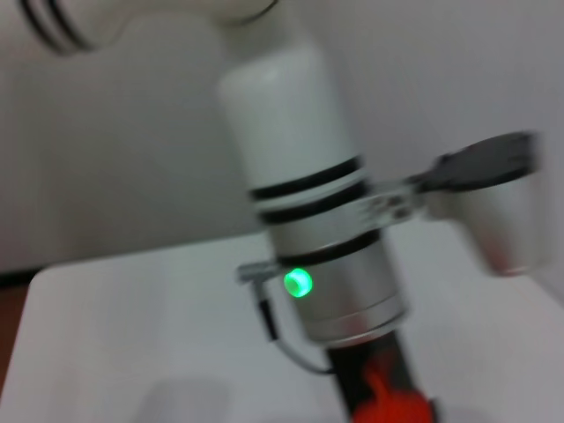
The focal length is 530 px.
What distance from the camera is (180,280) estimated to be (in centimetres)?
69.2

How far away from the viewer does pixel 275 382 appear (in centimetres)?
53.8

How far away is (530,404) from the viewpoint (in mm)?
502

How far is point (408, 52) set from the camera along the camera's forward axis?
27.57 inches

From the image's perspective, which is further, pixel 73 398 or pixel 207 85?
pixel 207 85

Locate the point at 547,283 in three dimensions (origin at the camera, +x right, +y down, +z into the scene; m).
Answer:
(0.304, 0.083, 0.632)

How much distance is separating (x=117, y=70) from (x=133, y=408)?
0.463 metres

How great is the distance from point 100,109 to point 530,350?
652 mm

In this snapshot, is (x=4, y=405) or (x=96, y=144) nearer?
(x=4, y=405)

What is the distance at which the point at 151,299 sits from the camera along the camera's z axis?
0.661m

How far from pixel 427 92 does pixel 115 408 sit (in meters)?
0.542

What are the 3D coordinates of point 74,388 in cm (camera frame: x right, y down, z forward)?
(-21.4, 17.6, 54.1)

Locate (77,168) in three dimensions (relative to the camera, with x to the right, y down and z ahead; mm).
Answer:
(-339, -71, 864)

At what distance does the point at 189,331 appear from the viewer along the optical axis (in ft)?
1.991

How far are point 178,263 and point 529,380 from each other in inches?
17.47

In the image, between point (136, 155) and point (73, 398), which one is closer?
point (73, 398)

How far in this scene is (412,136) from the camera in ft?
2.542

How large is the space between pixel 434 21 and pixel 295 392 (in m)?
0.470

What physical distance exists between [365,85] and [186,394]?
1.511ft

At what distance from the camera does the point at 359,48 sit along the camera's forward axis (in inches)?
27.66

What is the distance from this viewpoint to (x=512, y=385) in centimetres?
52.3
